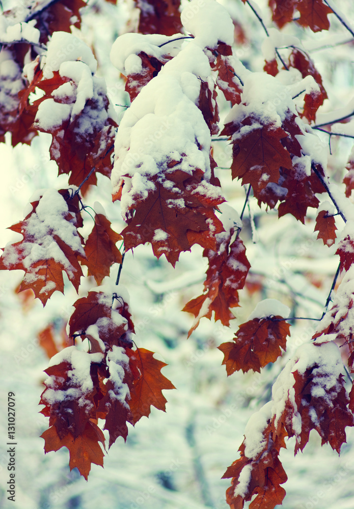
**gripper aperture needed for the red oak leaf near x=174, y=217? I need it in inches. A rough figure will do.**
4 in

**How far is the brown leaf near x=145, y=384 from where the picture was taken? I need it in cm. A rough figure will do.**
67 cm

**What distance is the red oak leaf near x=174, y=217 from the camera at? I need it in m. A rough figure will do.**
0.50 m

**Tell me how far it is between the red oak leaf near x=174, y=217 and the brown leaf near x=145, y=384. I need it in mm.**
279 mm

